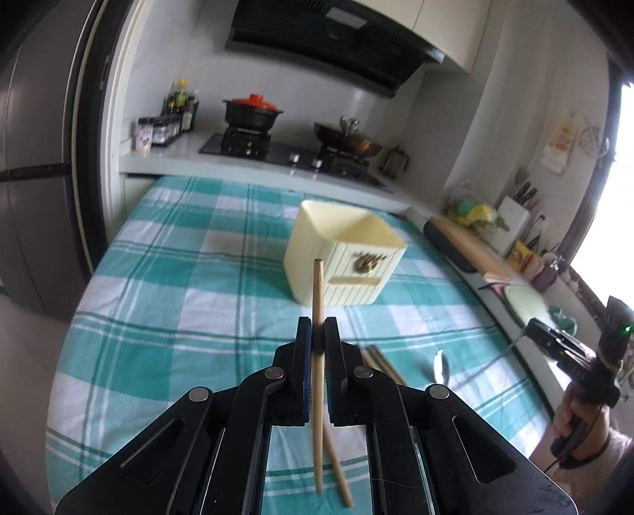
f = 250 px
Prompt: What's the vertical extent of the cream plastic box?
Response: 124 millimeters

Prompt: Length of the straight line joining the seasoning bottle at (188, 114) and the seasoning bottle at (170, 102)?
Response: 116 millimeters

